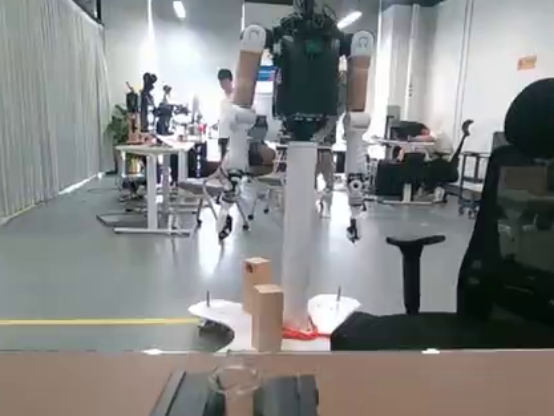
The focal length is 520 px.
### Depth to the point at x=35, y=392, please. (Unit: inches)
Roughly 17.5 inches.

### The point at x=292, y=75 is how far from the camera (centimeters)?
Around 192.6 centimeters.

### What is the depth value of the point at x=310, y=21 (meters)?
Close to 1.931 meters.

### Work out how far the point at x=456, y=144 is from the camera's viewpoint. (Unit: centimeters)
It's about 691.8 centimeters away.

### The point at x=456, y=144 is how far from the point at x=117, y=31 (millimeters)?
Approximately 4700 millimeters.

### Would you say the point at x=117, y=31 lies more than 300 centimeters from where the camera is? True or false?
true

